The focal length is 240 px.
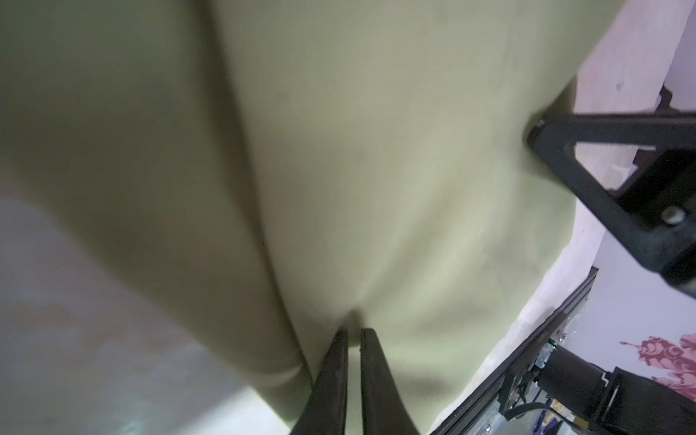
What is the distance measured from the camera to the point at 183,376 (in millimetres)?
72

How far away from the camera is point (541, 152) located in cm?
11.4

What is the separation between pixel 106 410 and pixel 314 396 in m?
0.05

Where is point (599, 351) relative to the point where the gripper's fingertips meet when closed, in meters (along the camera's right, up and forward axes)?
(0.564, -0.249, 0.451)

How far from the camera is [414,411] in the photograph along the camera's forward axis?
0.15 meters

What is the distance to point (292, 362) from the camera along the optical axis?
0.09 metres

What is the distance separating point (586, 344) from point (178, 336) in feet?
2.68

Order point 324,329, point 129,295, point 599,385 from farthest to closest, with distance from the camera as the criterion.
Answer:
1. point 599,385
2. point 324,329
3. point 129,295

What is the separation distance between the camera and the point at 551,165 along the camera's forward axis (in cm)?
11.5

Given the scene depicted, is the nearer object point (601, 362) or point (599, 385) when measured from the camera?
point (599, 385)

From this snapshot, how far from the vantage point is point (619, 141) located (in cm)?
10.5

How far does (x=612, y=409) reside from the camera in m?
0.27

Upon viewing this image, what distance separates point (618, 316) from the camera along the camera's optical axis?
513 mm

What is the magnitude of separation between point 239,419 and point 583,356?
801 mm

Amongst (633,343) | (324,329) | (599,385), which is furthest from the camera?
(633,343)

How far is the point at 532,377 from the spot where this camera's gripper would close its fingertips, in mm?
366

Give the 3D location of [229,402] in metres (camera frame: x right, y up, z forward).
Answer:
(-0.041, -0.062, 0.083)

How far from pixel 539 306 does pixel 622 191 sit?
0.24 meters

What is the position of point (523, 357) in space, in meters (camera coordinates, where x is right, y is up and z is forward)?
(0.220, -0.174, 0.306)

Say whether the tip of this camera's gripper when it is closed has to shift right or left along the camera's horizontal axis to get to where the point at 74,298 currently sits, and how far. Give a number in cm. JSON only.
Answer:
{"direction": "left", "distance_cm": 6.1}

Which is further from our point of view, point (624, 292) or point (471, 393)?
point (624, 292)

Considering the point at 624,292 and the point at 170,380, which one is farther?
the point at 624,292

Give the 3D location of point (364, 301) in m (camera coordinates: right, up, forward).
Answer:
(0.007, -0.036, 0.101)

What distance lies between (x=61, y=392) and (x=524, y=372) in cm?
41.7

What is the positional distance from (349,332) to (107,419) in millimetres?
73

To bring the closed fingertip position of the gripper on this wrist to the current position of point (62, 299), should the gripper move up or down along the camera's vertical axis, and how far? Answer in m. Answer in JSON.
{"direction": "up", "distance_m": 0.032}

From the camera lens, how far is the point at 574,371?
314 millimetres
